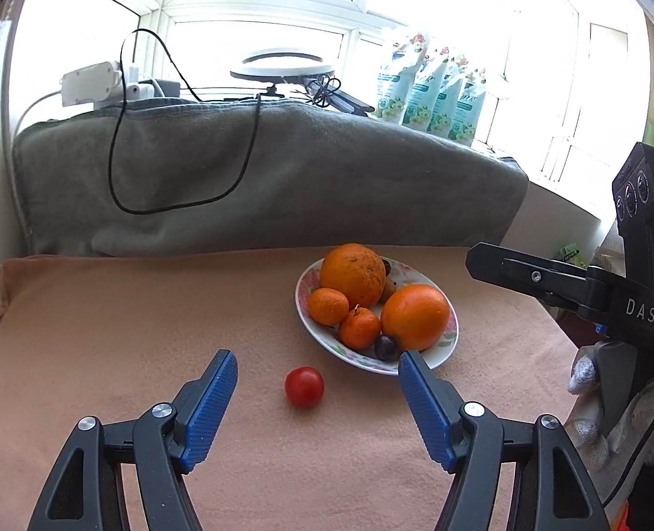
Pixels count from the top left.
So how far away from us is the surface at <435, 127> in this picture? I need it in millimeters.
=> 525
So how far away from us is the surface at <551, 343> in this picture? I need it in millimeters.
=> 318
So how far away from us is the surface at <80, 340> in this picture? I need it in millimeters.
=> 193
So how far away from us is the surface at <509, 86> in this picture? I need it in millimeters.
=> 1036
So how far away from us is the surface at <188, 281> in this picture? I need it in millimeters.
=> 297
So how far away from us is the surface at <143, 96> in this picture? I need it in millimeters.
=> 229
